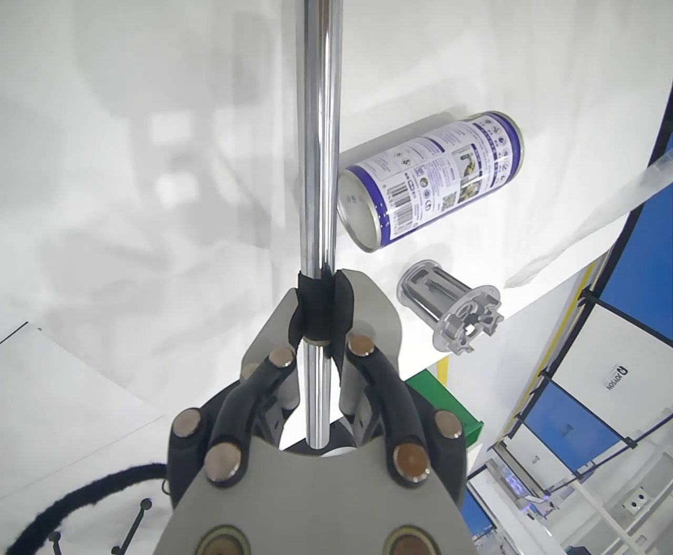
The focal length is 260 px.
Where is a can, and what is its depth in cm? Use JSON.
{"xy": [430, 180], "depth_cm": 11.9}
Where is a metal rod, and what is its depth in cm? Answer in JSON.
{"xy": [319, 130], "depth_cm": 9.0}
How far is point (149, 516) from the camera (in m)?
1.291
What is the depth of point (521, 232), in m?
0.242
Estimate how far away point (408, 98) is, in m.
0.136
